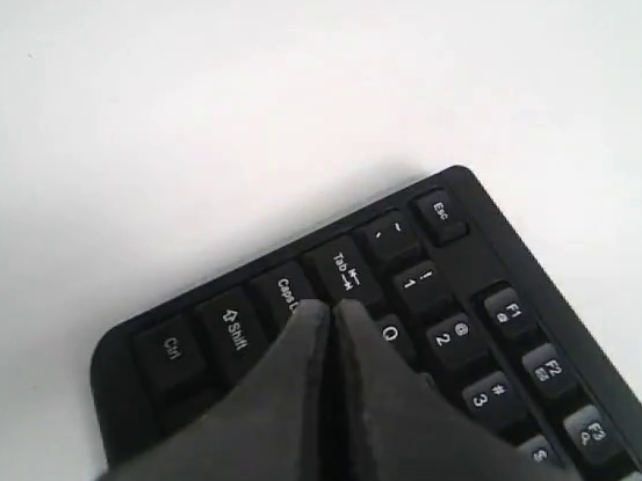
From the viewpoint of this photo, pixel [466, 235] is 188 mm away.
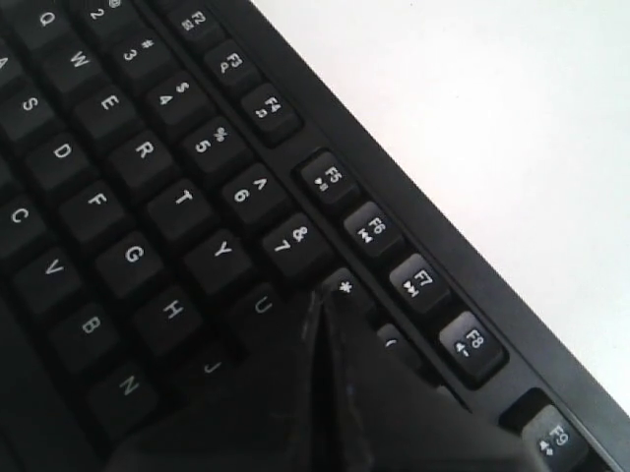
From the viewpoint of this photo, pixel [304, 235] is 131 mm away.
